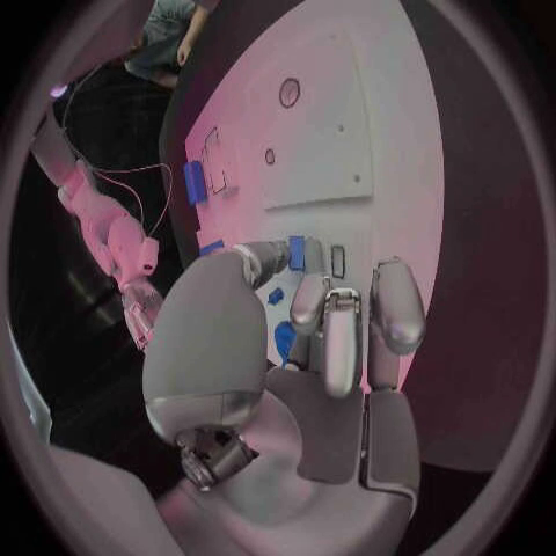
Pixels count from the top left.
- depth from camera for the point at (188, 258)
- About 18.7 in.
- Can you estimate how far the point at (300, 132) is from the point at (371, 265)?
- About 4.1 in.
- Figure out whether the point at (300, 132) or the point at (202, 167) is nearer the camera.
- The point at (300, 132).
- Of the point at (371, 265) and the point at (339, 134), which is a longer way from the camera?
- The point at (371, 265).
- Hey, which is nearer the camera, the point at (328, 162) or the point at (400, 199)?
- The point at (400, 199).
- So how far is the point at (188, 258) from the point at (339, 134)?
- About 20.5 in.
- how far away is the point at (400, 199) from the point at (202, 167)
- About 11.3 in.
